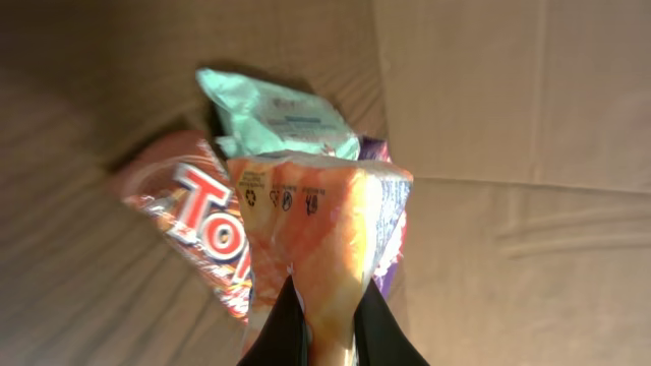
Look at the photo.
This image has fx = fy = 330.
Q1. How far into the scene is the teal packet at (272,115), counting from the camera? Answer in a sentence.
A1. The distance from the camera to the teal packet at (272,115) is 8.3in.

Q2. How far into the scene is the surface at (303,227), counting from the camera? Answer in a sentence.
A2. The distance from the camera to the surface at (303,227) is 2.9in.

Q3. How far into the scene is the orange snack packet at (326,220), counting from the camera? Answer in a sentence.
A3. The distance from the camera to the orange snack packet at (326,220) is 2.8in.

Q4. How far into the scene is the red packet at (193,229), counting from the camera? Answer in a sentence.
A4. The distance from the camera to the red packet at (193,229) is 6.7in.

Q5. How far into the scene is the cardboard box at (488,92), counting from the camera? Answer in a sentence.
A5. The distance from the camera to the cardboard box at (488,92) is 14.6in.

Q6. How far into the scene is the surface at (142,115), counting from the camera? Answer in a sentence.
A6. The distance from the camera to the surface at (142,115) is 6.4in.

